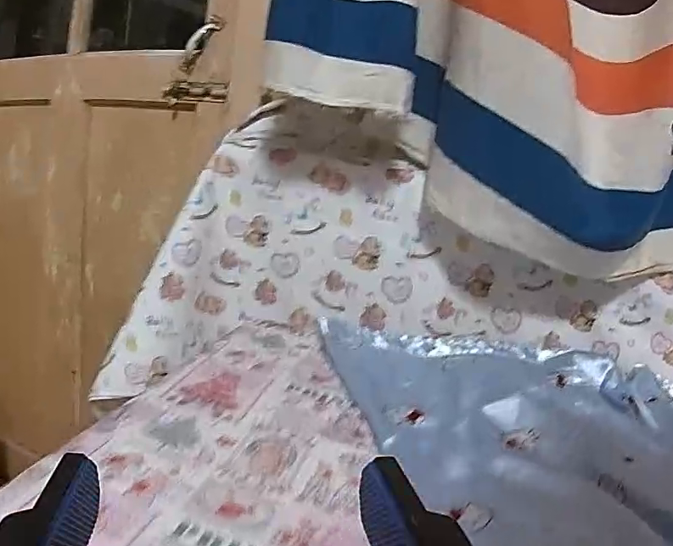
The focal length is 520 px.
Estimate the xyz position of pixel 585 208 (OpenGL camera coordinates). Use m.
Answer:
(0.231, 0.063, -0.440)

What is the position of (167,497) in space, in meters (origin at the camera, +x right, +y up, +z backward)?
(-0.077, -0.106, -0.220)

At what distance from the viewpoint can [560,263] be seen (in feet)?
1.520

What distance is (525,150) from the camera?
438 millimetres

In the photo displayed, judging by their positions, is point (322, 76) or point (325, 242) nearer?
point (322, 76)

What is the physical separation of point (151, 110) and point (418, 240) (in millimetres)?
511

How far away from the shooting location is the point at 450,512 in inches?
9.79

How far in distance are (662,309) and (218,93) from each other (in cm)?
67.1

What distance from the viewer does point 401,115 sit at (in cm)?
46.9

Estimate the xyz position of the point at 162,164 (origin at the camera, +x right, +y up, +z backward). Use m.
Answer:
(-0.281, 0.186, -0.817)

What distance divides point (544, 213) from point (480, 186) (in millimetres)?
65

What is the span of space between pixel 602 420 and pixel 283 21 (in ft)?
1.481

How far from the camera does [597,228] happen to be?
440 mm

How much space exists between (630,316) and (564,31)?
0.310m

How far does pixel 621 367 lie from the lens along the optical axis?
53.8 centimetres

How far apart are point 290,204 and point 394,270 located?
0.138m

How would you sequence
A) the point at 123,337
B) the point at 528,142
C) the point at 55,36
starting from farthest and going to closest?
the point at 55,36 → the point at 123,337 → the point at 528,142

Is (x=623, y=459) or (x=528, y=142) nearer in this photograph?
(x=623, y=459)

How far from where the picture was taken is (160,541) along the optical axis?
191 mm

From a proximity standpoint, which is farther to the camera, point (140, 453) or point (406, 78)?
point (406, 78)

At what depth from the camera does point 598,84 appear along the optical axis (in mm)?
453

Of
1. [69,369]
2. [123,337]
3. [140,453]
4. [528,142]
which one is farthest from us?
[69,369]

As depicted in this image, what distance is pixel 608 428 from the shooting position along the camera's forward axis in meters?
0.370
